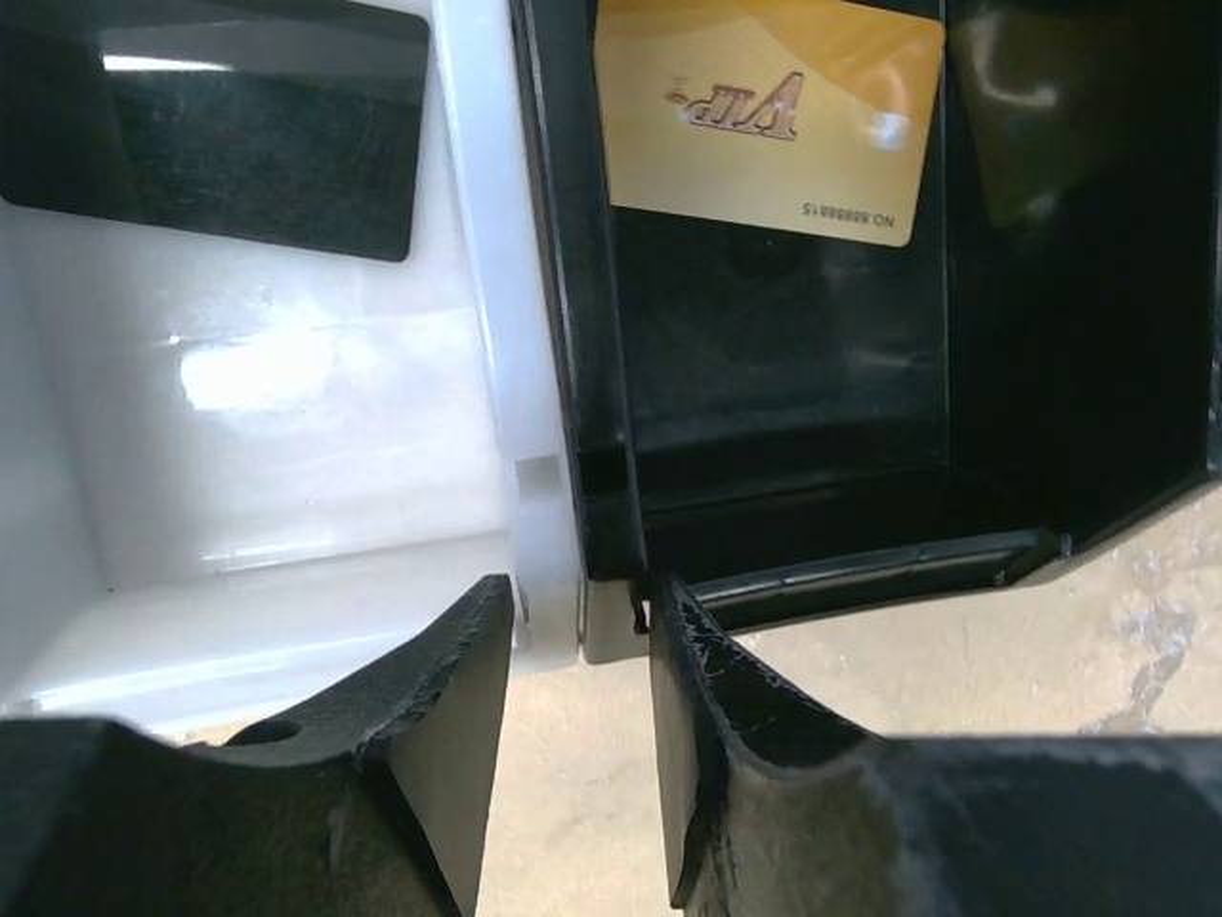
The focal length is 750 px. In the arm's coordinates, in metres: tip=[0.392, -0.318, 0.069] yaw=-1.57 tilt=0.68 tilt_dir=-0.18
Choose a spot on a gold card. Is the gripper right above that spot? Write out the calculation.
Gold card: pixel (764, 115)
Going straight down, the gripper lands at: (579, 589)
Error right in the image ≈ 0.052 m
Error up in the image ≈ 0.105 m
Image right, in the arm's axes = (cos(yaw), sin(yaw)) = (cos(-1.57), sin(-1.57)) = (0.001, -1.000)
Image up, in the arm's axes = (-sin(yaw), cos(yaw)) = (1.000, 0.001)
Move = error right × image right + error up × image up = 0.052 × (0.001, -1.000) + 0.105 × (1.000, 0.001) = (0.105, -0.052) m
New position = tip + move = (0.392, -0.318) + (0.105, -0.052) = (0.497, -0.370) m
Distance to move = √(0.105² + (-0.052)²) = 0.117 m
Lined up (within 0.02 m)? 0.117 ≥ 0.02, so no
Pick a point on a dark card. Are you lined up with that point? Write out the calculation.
Dark card: pixel (210, 125)
Going straight down, the gripper lands at: (579, 589)
Error right in the image ≈ -0.081 m
Error up in the image ≈ 0.099 m
Image right, in the arm's axes = (cos(yaw), sin(yaw)) = (cos(-1.57), sin(-1.57)) = (0.001, -1.000)
Image up, in the arm's axes = (-sin(yaw), cos(yaw)) = (1.000, 0.001)
Move = error right × image right + error up × image up = -0.081 × (0.001, -1.000) + 0.099 × (1.000, 0.001) = (0.099, 0.081) m
New position = tip + move = (0.392, -0.318) + (0.099, 0.081) = (0.491, -0.237) m
Distance to move = √(0.099² + 0.081²) = 0.128 m
Lined up (within 0.02 m)? 0.128 ≥ 0.02, so no
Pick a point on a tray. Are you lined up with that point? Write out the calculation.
Tray: pixel (287, 383)
Going straight down, the gripper lands at: (579, 589)
Error right in the image ≈ -0.069 m
Error up in the image ≈ 0.038 m
Image right, in the arm's axes = (cos(yaw), sin(yaw)) = (cos(-1.57), sin(-1.57)) = (0.001, -1.000)
Image up, in the arm's axes = (-sin(yaw), cos(yaw)) = (1.000, 0.001)
Move = error right × image right + error up × image up = -0.069 × (0.001, -1.000) + 0.038 × (1.000, 0.001) = (0.038, 0.069) m
New position = tip + move = (0.392, -0.318) + (0.038, 0.069) = (0.430, -0.249) m
Distance to move = √(0.038² + 0.069²) = 0.079 m
Lined up (within 0.02 m)? 0.079 ≥ 0.02, so no
